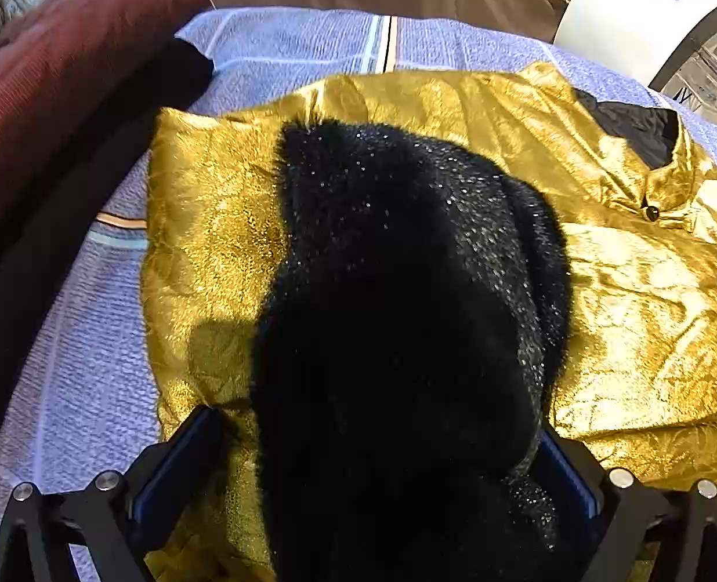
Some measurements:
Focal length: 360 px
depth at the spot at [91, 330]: 5.8 in
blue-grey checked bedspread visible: yes
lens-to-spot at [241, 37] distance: 10.0 in
